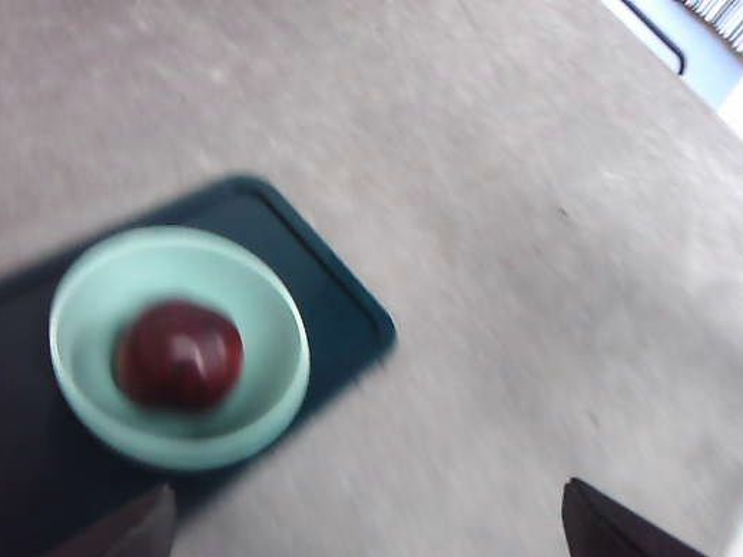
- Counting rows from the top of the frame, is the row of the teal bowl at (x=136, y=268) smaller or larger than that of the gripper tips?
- smaller
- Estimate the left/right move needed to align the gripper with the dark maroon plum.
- left by 0.095 m
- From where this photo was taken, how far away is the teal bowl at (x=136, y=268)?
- about 0.342 m
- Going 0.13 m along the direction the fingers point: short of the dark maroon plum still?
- yep
